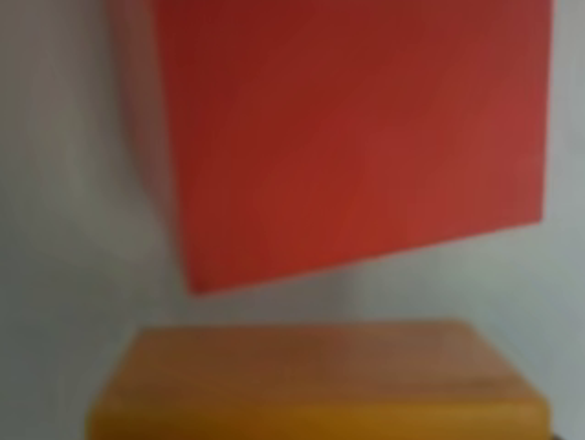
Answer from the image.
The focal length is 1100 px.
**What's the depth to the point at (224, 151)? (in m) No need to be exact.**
0.11 metres

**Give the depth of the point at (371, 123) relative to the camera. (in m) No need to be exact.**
0.11 metres

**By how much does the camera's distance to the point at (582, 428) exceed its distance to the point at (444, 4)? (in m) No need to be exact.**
0.08 metres

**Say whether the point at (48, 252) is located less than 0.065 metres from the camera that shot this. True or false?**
false

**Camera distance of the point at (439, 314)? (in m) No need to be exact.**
0.17 metres

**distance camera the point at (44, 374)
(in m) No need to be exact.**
0.15 metres

